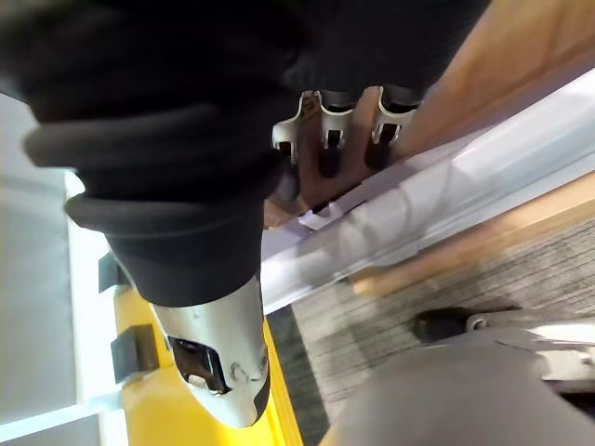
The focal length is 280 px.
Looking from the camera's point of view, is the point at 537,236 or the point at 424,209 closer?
the point at 424,209

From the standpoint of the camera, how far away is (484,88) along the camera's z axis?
14.5 cm

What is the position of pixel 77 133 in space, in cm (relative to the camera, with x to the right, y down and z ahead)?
(-3.4, -1.6, 4.5)

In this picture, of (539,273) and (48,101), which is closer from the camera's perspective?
(48,101)

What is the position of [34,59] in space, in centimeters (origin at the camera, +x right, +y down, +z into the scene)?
(-3.5, -2.4, 3.8)

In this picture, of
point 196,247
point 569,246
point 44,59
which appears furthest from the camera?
point 569,246

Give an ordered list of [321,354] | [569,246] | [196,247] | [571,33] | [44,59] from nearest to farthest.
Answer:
[44,59] → [196,247] → [571,33] → [569,246] → [321,354]

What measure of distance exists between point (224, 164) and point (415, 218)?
0.141 m

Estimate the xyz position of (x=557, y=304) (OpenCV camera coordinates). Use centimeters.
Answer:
(46.4, 12.4, 49.1)

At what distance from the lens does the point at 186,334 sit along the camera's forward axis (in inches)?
3.13

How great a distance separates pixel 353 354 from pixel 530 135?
0.566m

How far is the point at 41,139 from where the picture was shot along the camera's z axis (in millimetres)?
46

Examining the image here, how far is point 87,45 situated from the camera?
0.120 feet

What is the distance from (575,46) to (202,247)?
17.0 centimetres

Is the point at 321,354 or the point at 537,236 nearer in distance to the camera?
the point at 537,236

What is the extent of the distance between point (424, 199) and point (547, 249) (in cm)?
51.3

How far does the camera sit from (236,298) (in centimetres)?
7.6

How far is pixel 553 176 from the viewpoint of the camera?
148 mm

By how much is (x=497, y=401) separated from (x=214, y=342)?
0.451ft

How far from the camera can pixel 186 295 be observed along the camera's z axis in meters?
0.071

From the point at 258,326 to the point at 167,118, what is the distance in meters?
0.068

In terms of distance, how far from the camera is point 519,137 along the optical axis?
141 millimetres

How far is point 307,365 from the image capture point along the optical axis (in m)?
0.660
